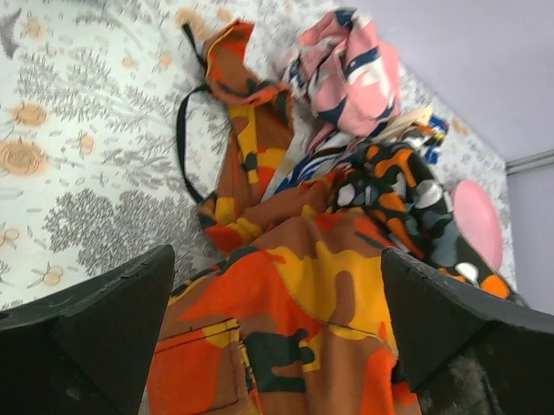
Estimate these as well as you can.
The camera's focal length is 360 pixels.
> For this image, determine the depth of pixel [400, 325]. (Unit: cm) Just the number.
12.3
> How far into the scene is pixel [362, 35], counting from the camera, in cm? Just the number.
40.8
> Camera distance of pixel [57, 325], in cm? Just the number.
7.3
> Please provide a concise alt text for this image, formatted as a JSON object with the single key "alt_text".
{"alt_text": "Crumpled patterned fabrics lying on a floral-printed surface, with two dark gripper fingers in the foreground"}
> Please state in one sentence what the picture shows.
The picture shows a pile of colorful, crumpled fabrics on a light floral-patterned surface, viewed from between two dark gripper fingers.
> So how far away from us is the orange camouflage cloth near [297, 295] in this picture, in cm? Just the number.
26.3
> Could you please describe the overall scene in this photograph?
Several crumpled fabric items lie on a pale surface printed with floral and plant motifs. The most prominent is a camouflage cloth in orange, yellow, brown and dark green, with a pink and dark blue bundle and other patterned fabrics behind it. Two dark gripper fingers extend into the view from the lower left and lower right, and a pink rounded object is visible near the right side.
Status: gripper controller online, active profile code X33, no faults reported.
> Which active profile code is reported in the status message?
The active profile code reported is X33.
